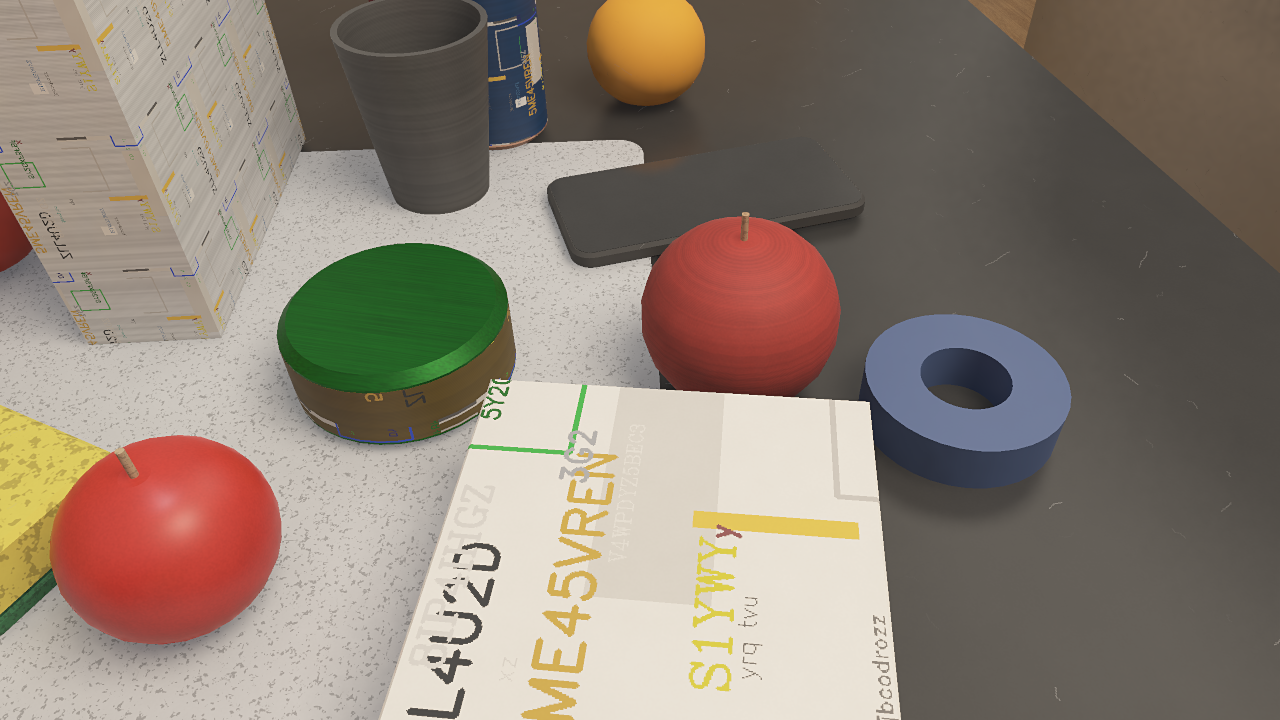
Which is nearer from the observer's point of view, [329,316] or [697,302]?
[697,302]

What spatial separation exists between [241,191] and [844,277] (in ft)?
0.889

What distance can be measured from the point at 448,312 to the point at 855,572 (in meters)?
0.175

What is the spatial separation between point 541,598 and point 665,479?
0.167 feet

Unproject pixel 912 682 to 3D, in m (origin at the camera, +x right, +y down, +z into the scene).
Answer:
(0.079, 0.093, 0.267)

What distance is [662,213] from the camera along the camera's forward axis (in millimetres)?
431

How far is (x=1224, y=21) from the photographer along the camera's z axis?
0.613m

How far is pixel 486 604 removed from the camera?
238mm

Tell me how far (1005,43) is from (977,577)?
16.10 inches

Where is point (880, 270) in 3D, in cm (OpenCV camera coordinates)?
(10.7, -4.0, 41.1)

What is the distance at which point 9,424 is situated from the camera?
312mm

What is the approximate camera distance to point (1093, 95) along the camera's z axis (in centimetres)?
75.8

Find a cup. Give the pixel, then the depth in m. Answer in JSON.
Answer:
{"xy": [422, 96], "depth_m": 0.401}

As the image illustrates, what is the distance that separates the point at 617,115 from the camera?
1.713 ft

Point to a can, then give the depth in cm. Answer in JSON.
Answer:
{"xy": [397, 342], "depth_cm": 32.8}

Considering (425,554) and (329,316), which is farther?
(329,316)

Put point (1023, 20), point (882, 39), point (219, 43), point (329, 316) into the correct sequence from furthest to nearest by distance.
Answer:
1. point (1023, 20)
2. point (882, 39)
3. point (219, 43)
4. point (329, 316)

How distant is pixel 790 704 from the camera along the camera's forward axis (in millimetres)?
216

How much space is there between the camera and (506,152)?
1.615 feet
